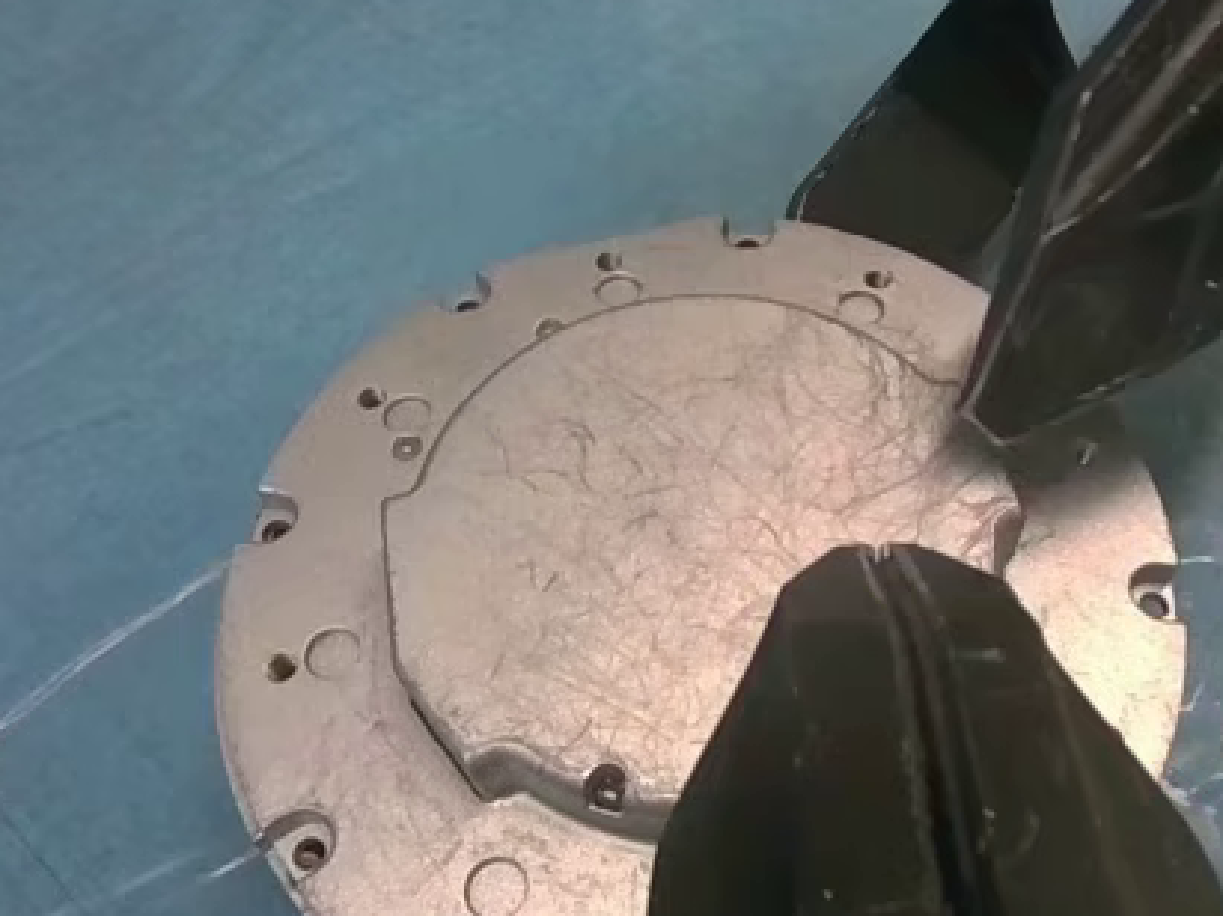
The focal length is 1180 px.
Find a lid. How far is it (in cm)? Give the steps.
Position in the image: (688, 507)
Edges: (268, 850), (963, 436)
Size in the image = √((963 - 268)² + (850 - 436)²) = 809 px
Physical size ≈ 7.9 cm
Depth = focal length × physical size / size in the image = 1180 × 7.9 / 809 = 11.5 cm
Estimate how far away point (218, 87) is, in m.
0.22
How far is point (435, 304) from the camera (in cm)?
13.9
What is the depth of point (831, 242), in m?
0.14
